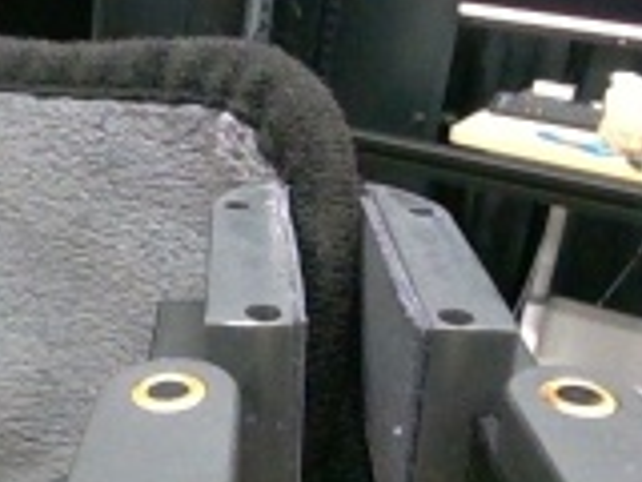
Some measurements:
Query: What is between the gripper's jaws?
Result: The thick, dark edge of a grey fabric item is between the jaws.
Query: Could you estimate how far the thick hem at column 314, row 210 is from the camera, in centimetres? A rough figure will do.
Result: 10 centimetres.
Query: Which one's nearer, the surface at column 483, row 371 or the surface at column 371, row 74?
Result: The surface at column 483, row 371.
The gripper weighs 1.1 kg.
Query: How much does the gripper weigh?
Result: 1.1 kg
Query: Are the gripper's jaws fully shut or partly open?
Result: Partly open
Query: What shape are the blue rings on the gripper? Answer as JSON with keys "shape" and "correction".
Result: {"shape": "round", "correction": "The rings are gold, not blue."}
